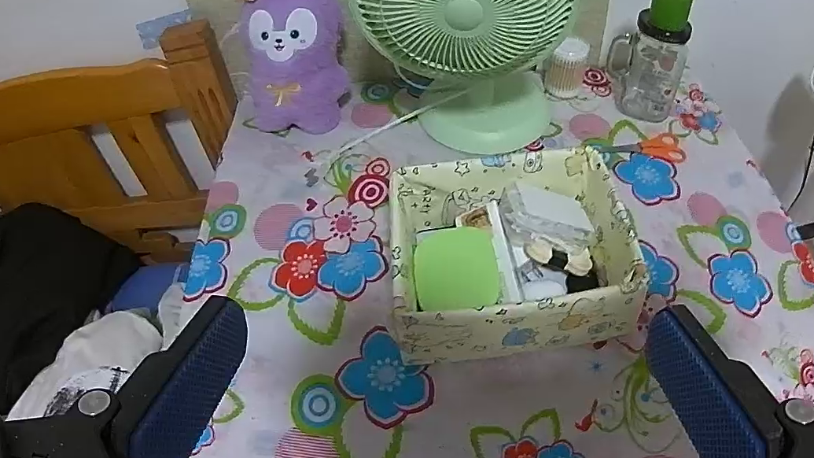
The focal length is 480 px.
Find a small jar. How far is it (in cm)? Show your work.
Pixel: (569, 68)
Endpoints: (555, 98), (575, 38)
Span in pixels = √((575 − 555)² + (98 − 38)²) = 63 px
True span ≈ 8.9 cm
Distance = focal length × true span ÷ span in pixels = 480 × 8.9 ÷ 63 = 67.8 cm
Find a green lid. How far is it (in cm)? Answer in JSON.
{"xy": [671, 6], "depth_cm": 50.7}
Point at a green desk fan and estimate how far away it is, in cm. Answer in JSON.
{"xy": [467, 7], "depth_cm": 40.0}
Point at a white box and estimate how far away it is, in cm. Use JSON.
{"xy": [550, 216], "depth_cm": 42.0}
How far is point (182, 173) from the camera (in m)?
0.745
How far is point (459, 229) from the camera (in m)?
0.442
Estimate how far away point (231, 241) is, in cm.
49.9
